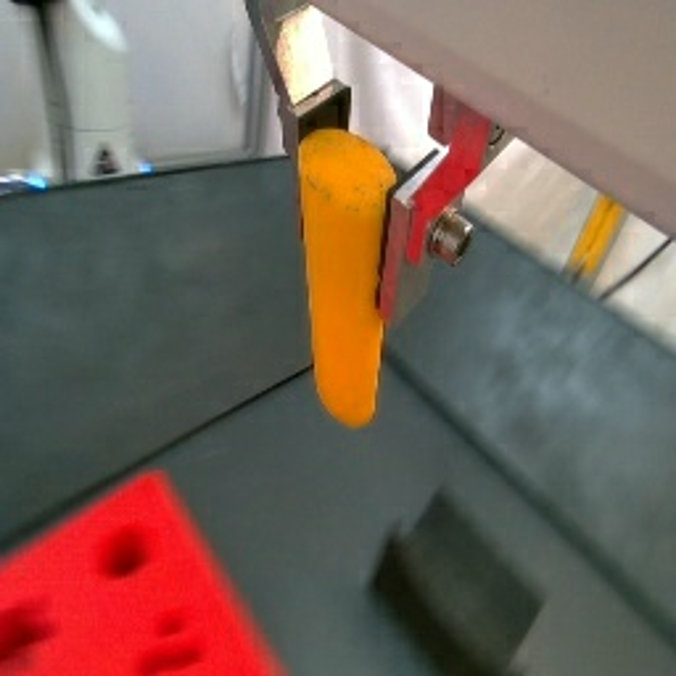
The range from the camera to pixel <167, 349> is 17.0in.
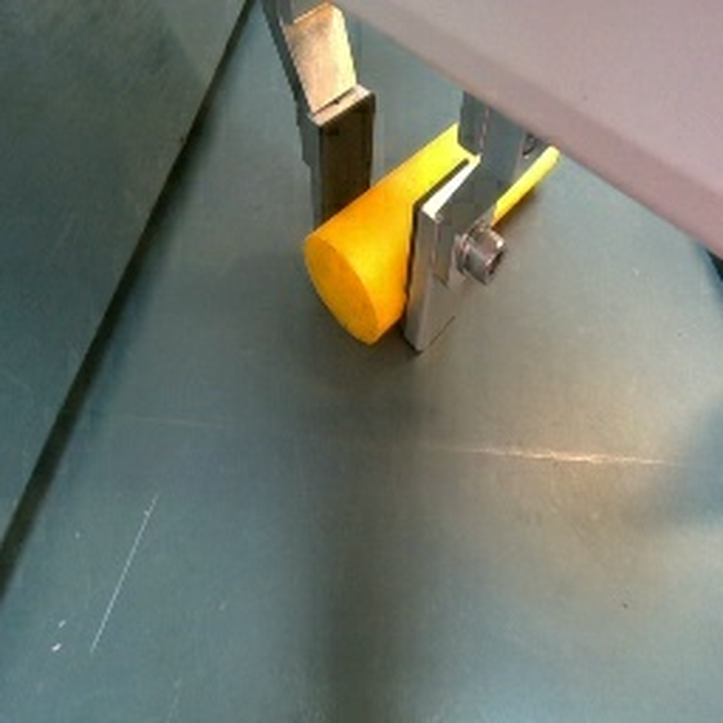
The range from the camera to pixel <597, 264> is 6.3in.
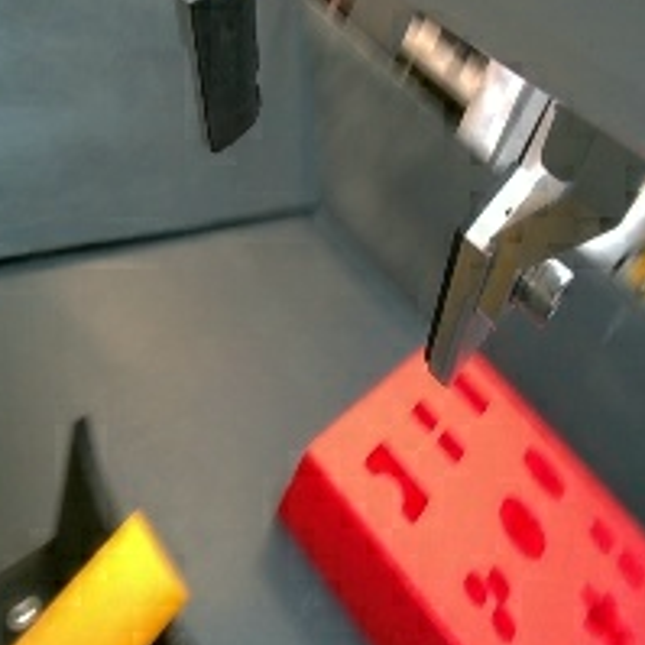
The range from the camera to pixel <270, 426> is 14.8in.
